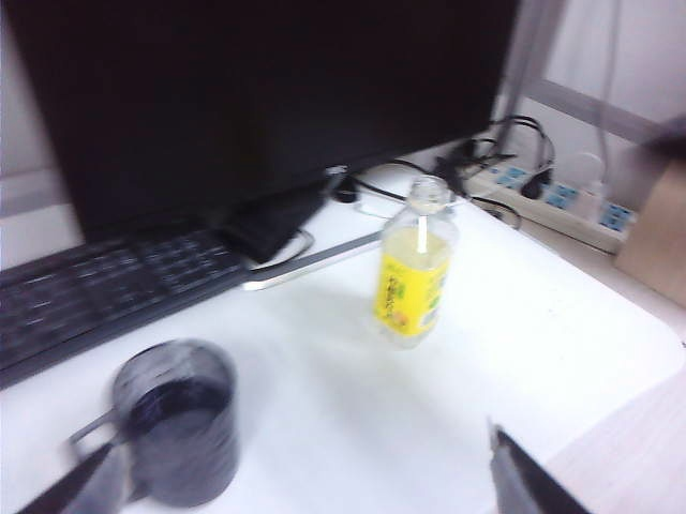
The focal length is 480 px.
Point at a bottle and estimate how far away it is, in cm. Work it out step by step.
Pixel: (418, 240)
Opposite edges: (383, 253), (447, 269)
Size in the image = √((447 − 383)² + (269 − 253)²) = 66 px
Physical size ≈ 5.7 cm
Distance from the camera = focal length × physical size ÷ size in the image = 480 × 5.7 ÷ 66 = 41.5 cm
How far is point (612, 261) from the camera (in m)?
0.727
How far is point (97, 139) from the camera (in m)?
0.382
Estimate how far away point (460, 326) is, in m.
0.512
